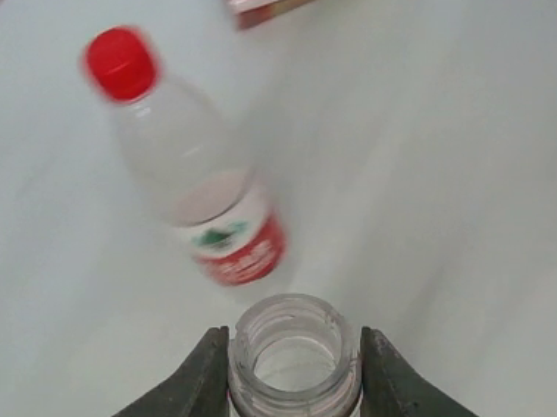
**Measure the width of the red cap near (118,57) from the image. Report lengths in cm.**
2.8 cm or so.

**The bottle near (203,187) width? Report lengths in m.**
Around 0.058 m across.

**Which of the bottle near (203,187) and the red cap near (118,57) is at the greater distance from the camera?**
The more distant is the bottle.

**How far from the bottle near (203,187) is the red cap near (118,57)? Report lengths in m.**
Estimated: 0.081 m.

